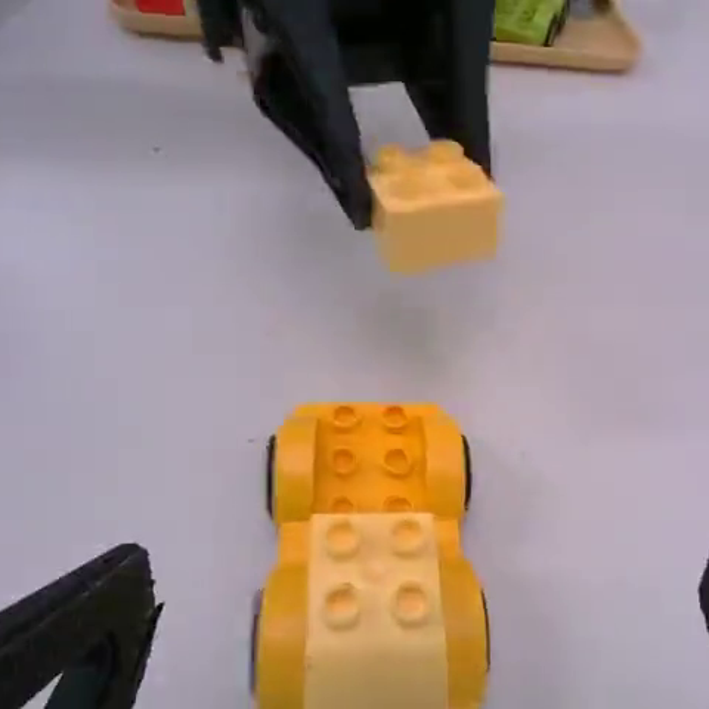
fingertips to the pale yellow block near (374, 650) along approach axis = 1.8 cm
hand-cam up/down offset from the tool axis to the pale yellow block near (374, 650) = down: 4.3 cm
the pale yellow block near (374, 650) offset left or right of the gripper = left: 1.3 cm
